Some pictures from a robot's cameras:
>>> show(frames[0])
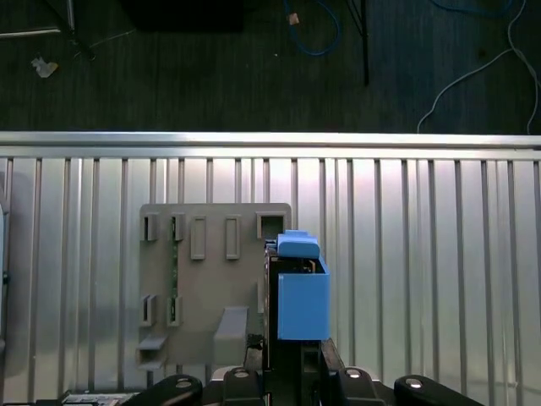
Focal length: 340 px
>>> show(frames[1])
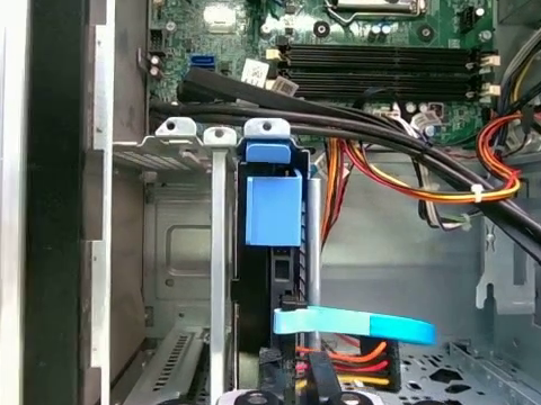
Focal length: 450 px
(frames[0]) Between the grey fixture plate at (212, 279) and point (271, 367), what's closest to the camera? point (271, 367)
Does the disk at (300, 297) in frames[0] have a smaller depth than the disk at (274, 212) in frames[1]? yes
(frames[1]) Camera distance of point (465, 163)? approximately 12.5 in
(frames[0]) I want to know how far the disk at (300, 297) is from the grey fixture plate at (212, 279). approximately 13.6 in
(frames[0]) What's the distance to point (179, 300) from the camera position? approximately 17.2 in
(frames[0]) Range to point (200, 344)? approximately 17.6 in
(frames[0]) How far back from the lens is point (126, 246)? approximately 18.0 in
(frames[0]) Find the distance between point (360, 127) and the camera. approximately 51.8 in
